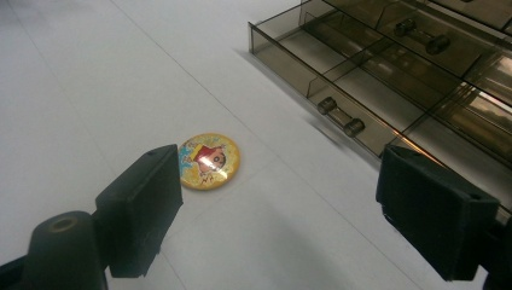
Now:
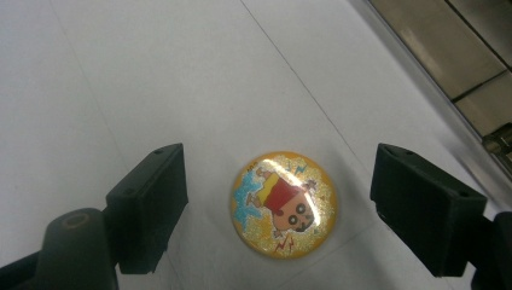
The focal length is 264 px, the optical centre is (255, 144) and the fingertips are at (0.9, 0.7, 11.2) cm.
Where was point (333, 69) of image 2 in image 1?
[236, 90]
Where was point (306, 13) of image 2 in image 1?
[217, 65]
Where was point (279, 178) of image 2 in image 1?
[202, 146]
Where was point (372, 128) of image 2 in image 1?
[261, 117]
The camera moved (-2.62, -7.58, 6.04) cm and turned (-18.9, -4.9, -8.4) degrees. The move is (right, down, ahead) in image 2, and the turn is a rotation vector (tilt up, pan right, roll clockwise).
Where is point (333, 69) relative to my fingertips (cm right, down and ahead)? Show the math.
Match in image 1: (236, 90)
Lens distortion: small
Without the rotation = (236, 90) rotated by (18.9, 4.9, 8.4) degrees = (274, -12)
Disparity in y = -12 − 69 = -81 px
Pixels from centre = -12 − 144 = -156 px
Depth = (focal length × move down − pixels from centre × move ahead) ÷ disparity = (264 × (-7.58) − (-156) × 6.04) ÷ (-81) = (-2001.12 − (-942.24)) ÷ (-81) = -1058.88 ÷ (-81) = 13.1 cm
Right of the camera = (x − centre x) × depth ÷ focal length = (333 − 255) × 13.1 ÷ 264 = 3.9 cm
Down from the camera = (y − centre y) × depth ÷ focal length = (69 − 144) × 13.1 ÷ 264 = -3.7 cm
From the fingertips = (right, down, depth) − fingertips = (3.9, -3.7, 13.1) − (0.9, 0.7, 11.2) = (3.0, -4.4, 1.9) cm
Between the fingers? no
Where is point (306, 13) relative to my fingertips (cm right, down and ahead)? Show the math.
Match in image 1: (217, 65)
Lens distortion: small
Without the rotation = (217, 65) rotated by (18.9, 4.9, 8.4) degrees = (256, -48)
Disparity in y = -48 − 13 = -61 px
Pixels from centre = -48 − 144 = -192 px
Depth = (focal length × move down − pixels from centre × move ahead) ÷ disparity = (264 × (-7.58) − (-192) × 6.04) ÷ (-61) = (-2001.12 − (-1159.68)) ÷ (-61) = -841.44 ÷ (-61) = 13.8 cm
Right of the camera = (x − centre x) × depth ÷ focal length = (306 − 255) × 13.8 ÷ 264 = 2.7 cm
Down from the camera = (y − centre y) × depth ÷ focal length = (13 − 144) × 13.8 ÷ 264 = -6.8 cm
From the fingertips = (right, down, depth) − fingertips = (2.7, -6.8, 13.8) − (0.9, 0.7, 11.2) = (1.8, -7.5, 2.6) cm
Between the fingers? no
